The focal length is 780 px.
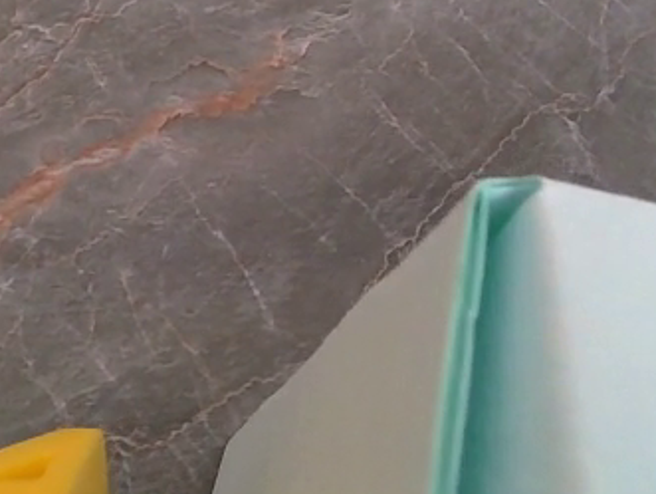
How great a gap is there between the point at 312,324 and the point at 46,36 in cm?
7.8

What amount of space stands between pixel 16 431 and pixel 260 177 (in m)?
0.065

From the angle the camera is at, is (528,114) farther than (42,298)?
Yes

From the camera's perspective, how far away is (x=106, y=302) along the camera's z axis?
0.460 ft

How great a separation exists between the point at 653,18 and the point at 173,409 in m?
0.142

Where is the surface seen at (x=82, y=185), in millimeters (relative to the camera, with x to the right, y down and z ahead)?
(-47, -12, 144)

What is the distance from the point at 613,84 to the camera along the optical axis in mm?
183

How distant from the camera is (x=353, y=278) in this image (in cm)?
15.4

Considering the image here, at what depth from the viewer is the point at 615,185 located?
176 mm

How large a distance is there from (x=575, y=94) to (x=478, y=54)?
0.076ft

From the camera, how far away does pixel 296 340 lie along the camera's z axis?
0.486ft

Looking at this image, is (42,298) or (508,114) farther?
(508,114)

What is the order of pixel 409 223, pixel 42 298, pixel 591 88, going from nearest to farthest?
pixel 42 298 < pixel 409 223 < pixel 591 88

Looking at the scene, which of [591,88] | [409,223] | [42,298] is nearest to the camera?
[42,298]

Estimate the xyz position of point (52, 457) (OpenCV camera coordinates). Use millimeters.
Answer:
(-29, 22, 80)

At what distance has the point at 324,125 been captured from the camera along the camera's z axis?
0.529 feet

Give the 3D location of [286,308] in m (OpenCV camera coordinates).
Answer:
(-0.008, 0.011, 0.149)

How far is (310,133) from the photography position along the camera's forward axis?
160 millimetres

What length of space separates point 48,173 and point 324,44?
6.5 centimetres

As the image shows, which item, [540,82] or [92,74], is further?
[540,82]

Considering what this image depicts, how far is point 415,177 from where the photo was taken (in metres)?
0.164

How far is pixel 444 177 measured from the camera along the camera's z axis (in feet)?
0.543

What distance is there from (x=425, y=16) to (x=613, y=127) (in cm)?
4.7
